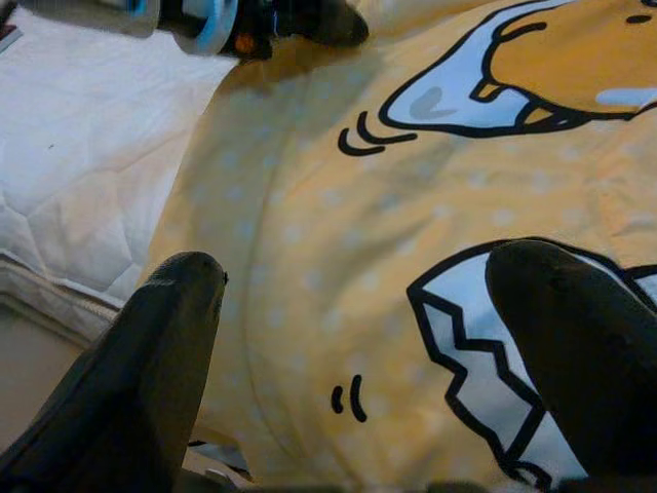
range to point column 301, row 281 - 222 millimeters
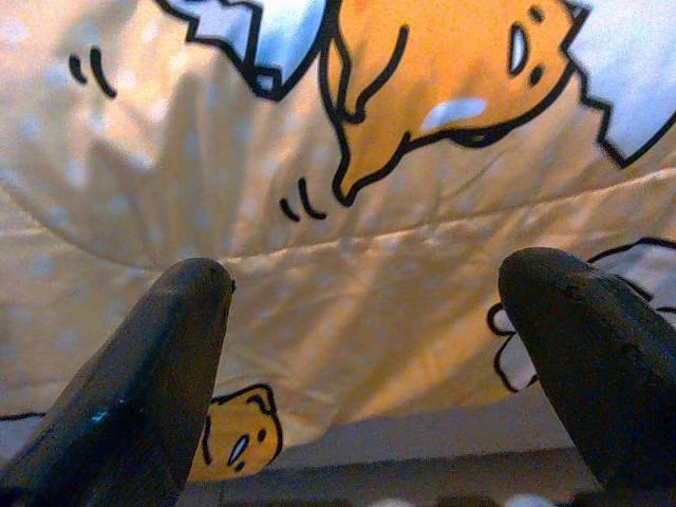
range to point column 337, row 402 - 363 millimeters
